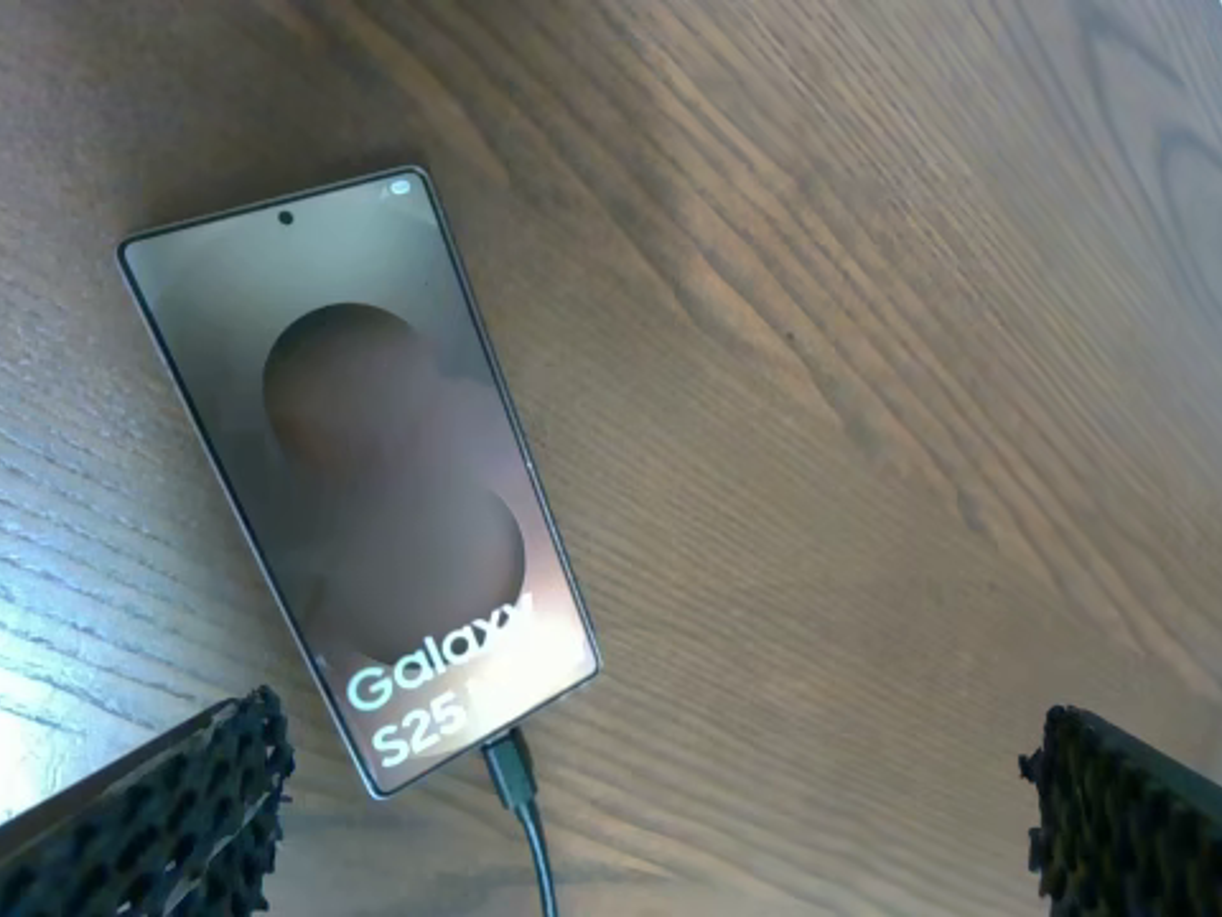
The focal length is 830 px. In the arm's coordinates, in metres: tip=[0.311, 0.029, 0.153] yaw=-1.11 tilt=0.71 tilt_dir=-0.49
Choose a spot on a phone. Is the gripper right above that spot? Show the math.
Phone: pixel (301, 291)
Going straight down, the gripper lands at: (346, 552)
Gap right in the picture ≈ -0.010 m
Gap up in the picture ≈ 0.068 m
Picture right, in the arm's axes = (cos(yaw), sin(yaw)) = (cos(-1.11), sin(-1.11)) = (0.445, -0.896)
Picture up, in the arm's axes = (-sin(yaw), cos(yaw)) = (0.896, 0.445)
Move = gap right · picture right + gap up · picture up = -0.010 · (0.445, -0.896) + 0.068 · (0.896, 0.445) = (0.056, 0.039) m
Target = tip + move = (0.311, 0.029) + (0.056, 0.039) = (0.367, 0.068) m
Length of the move = √(0.056² + 0.039²) = 0.068 m
Lined up (within 0.02 m)? 0.068 ≥ 0.02, so no
